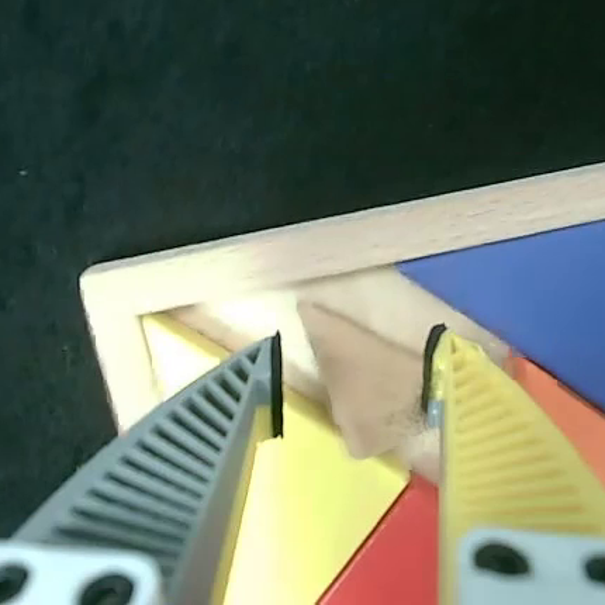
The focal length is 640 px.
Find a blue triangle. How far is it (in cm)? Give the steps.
Pixel: (546, 291)
Edges: (512, 347), (598, 221)
Apparent span = √((598 − 512)² + (347 − 221)²) = 153 px
Real span ≈ 3.2 cm
Distance from the camera = focal length × real span ÷ apparent span = 640 × 3.2 ÷ 153 = 13.4 cm
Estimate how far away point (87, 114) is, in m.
0.128
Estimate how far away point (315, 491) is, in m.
0.145
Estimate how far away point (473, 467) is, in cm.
9.4
